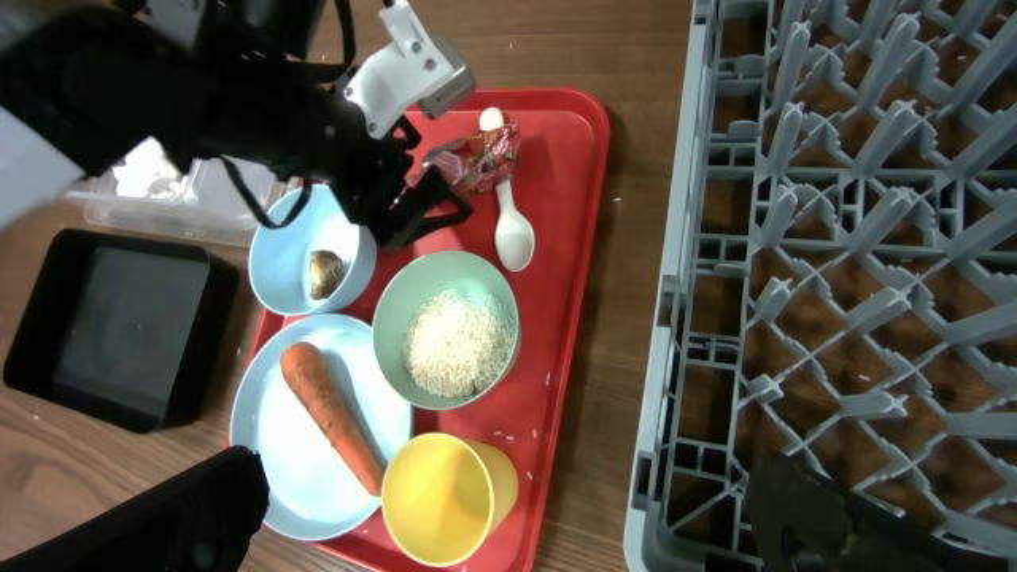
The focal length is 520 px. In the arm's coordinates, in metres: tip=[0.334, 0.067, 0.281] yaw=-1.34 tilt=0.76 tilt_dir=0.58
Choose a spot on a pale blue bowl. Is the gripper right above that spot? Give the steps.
Pale blue bowl: pixel (320, 231)
Where the gripper would land: (632, 441)
Gap right in the picture ≈ -0.268 m
Gap up in the picture ≈ 0.182 m
Picture right, in the arm's axes = (cos(yaw), sin(yaw)) = (cos(-1.34), sin(-1.34)) = (0.229, -0.973)
Picture up, in the arm's axes = (-sin(yaw), cos(yaw)) = (0.973, 0.229)
Move = gap right × picture right + gap up × picture up = -0.268 × (0.229, -0.973) + 0.182 × (0.973, 0.229) = (0.116, 0.302) m
Goal = tip + move = (0.334, 0.067) + (0.116, 0.302) = (0.450, 0.369) m
Length of the move = √(0.116² + 0.302²) = 0.324 m
Lined up (within 0.02 m)? 0.324 ≥ 0.02, so no
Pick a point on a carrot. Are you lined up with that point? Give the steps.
Carrot: pixel (305, 364)
Where the gripper would land: (632, 441)
Gap right in the picture ≈ -0.258 m
Gap up in the picture ≈ 0.057 m
Picture right, in the arm's axes = (cos(yaw), sin(yaw)) = (cos(-1.34), sin(-1.34)) = (0.229, -0.973)
Picture up, in the arm's axes = (-sin(yaw), cos(yaw)) = (0.973, 0.229)
Move = gap right × picture right + gap up × picture up = -0.258 × (0.229, -0.973) + 0.057 × (0.973, 0.229) = (-0.004, 0.264) m
Goal = tip + move = (0.334, 0.067) + (-0.004, 0.264) = (0.330, 0.331) m
Length of the move = √((-0.004)² + 0.264²) = 0.264 m
Lined up (within 0.02 m)? 0.264 ≥ 0.02, so no
